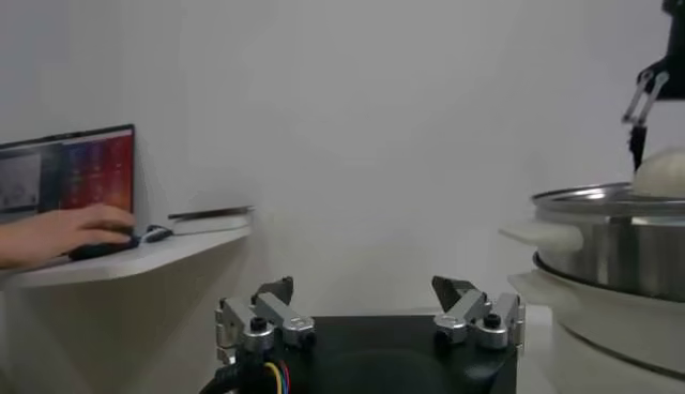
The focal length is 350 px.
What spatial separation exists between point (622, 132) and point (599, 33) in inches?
7.08

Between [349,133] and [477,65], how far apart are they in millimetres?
269

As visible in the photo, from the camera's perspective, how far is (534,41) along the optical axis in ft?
2.09

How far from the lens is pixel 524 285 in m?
0.34

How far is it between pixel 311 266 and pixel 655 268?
0.56 meters

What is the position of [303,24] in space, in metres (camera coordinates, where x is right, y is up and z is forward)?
(-0.078, 0.353, 0.695)

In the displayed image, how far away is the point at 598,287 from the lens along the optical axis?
273 mm

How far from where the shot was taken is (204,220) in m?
0.67

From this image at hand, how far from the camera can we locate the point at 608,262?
0.887ft

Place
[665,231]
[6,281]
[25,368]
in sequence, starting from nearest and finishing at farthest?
[665,231] → [6,281] → [25,368]

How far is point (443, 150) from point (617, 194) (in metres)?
0.30

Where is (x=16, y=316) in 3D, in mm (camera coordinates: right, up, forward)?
(-761, -264, 818)

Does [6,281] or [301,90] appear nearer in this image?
[6,281]

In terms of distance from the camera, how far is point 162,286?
76.4 centimetres

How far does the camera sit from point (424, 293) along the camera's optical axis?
2.280 feet

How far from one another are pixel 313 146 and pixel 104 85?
0.48m

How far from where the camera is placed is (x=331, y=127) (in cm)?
69.8

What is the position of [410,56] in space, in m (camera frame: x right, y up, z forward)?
(0.129, 0.278, 0.670)

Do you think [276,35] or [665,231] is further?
[276,35]

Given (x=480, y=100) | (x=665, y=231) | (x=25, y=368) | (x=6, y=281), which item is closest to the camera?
(x=665, y=231)

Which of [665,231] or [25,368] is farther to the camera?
[25,368]

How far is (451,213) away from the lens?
0.68 metres

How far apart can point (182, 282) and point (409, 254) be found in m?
0.48
